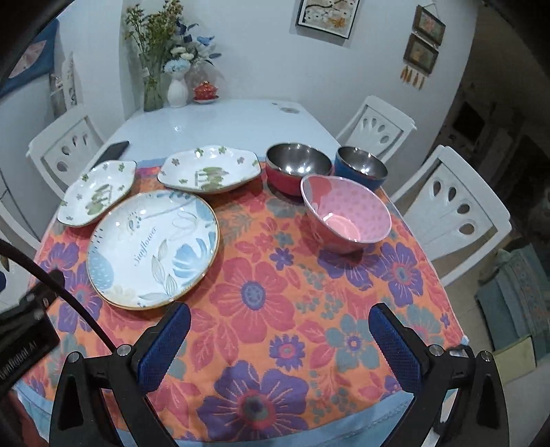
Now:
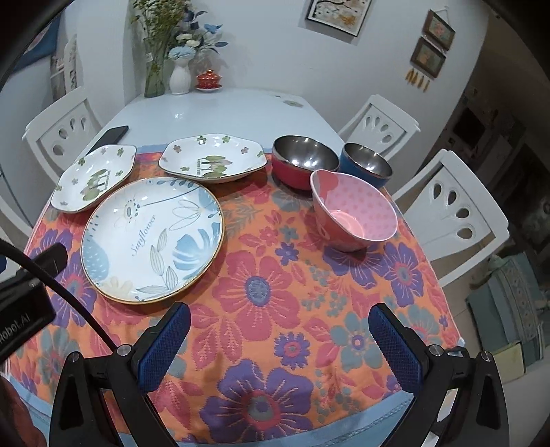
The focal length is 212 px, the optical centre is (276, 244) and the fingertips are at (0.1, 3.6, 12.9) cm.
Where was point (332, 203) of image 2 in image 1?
[326, 207]
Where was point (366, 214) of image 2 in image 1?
[360, 216]
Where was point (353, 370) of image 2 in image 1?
[350, 371]
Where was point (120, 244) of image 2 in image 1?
[123, 255]
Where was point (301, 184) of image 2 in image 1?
[295, 191]
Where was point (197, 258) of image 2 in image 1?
[194, 266]
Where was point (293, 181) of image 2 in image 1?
[286, 188]
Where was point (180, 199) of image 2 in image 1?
[178, 211]
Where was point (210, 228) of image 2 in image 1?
[207, 237]
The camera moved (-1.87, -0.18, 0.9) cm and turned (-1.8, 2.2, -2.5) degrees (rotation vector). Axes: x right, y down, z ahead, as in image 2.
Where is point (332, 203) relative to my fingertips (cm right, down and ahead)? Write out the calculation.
Match in image 1: (326, 207)
Lens distortion: small
Without the rotation = (326, 207) rotated by (1.8, -2.2, 2.5) degrees = (319, 202)
Disparity in x = 319 - 332 = -13 px
Pixels from centre = 319 - 276 = 43 px
Depth = (focal length * move right - pixels from centre * move ahead) / disparity = (212 * (-1.87) - 43 * 0.9) / (-13) = (-396.44 - 38.7) / (-13) = -435.14 / (-13) = 33.5 cm
Right of the camera ~ 9.1 cm
Down from the camera ~ -6.7 cm
Offset = (right, down, depth) - fingertips = (9.1, -6.7, 33.5) - (0.1, 3.6, 12.9) = (9.0, -10.3, 20.6) cm
Between the fingers? no
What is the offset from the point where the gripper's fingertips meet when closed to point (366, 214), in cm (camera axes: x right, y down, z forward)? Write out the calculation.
Match in image 1: (360, 216)
Lens distortion: too large to triangulate
Depth ~ 33.0 cm
Right of the camera ~ 15.0 cm
Down from the camera ~ -5.0 cm
Offset = (right, down, depth) - fingertips = (15.0, -5.0, 33.0) - (0.1, 3.6, 12.9) = (14.9, -8.6, 20.1) cm
Between the fingers? no
